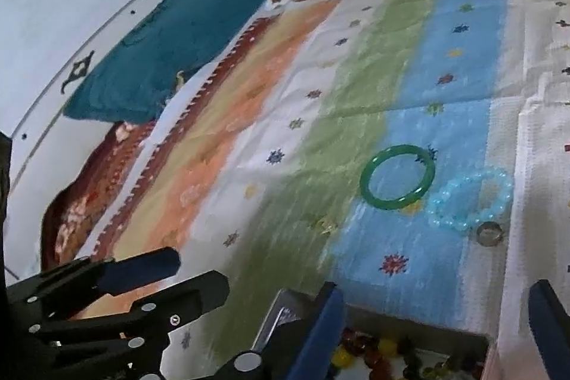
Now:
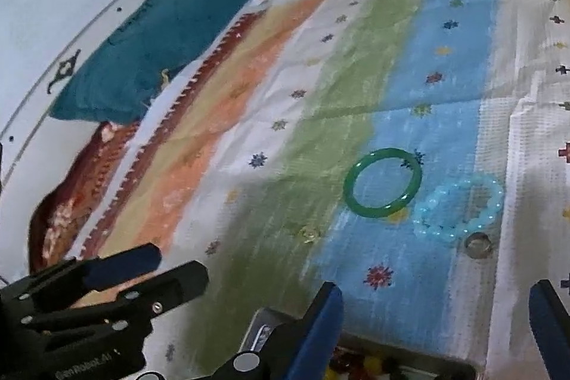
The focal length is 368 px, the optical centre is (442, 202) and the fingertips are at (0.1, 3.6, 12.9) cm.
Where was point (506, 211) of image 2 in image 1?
[515, 202]
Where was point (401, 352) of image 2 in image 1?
[417, 328]
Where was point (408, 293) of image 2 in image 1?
[422, 279]
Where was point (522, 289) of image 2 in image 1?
[531, 275]
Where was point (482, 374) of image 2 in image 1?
[492, 355]
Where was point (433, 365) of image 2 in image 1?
[446, 345]
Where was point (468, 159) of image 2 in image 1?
[479, 154]
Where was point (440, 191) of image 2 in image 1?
[453, 184]
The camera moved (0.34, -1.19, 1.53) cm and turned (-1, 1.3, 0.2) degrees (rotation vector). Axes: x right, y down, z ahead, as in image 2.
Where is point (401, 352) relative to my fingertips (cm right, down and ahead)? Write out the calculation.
Match in image 1: (417, 328)
Lens distortion: too large to triangulate
Depth ≈ 18.3 cm
Right of the camera ≈ -2.1 cm
Down from the camera ≈ 8.0 cm
Offset = (right, down, depth) − fingertips = (-2.1, 8.0, 18.3) − (0.1, 3.6, 12.9) = (-2.2, 4.4, 5.4) cm
Would closing now pinch that exact spot? no
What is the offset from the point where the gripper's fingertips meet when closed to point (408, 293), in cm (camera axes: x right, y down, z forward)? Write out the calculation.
Match in image 1: (422, 279)
Lens distortion: too large to triangulate
Depth ≈ 25.9 cm
Right of the camera ≈ -2.4 cm
Down from the camera ≈ 6.6 cm
Offset = (right, down, depth) − fingertips = (-2.4, 6.6, 25.9) − (0.1, 3.6, 12.9) = (-2.5, 3.0, 13.0) cm
Would closing now pinch that exact spot? no
